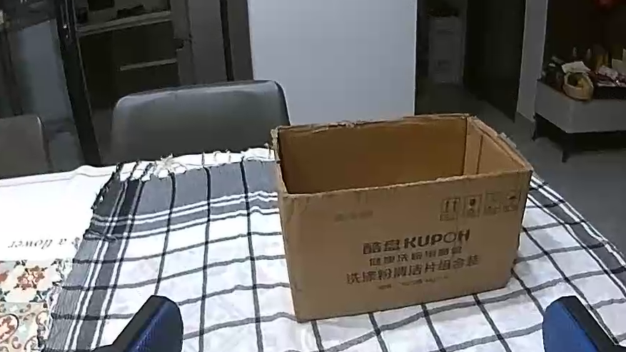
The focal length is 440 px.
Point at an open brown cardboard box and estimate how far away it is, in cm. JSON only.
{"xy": [404, 218], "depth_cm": 37.8}
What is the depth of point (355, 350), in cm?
38.7
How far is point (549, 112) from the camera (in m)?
2.44
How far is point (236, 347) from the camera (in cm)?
38.6
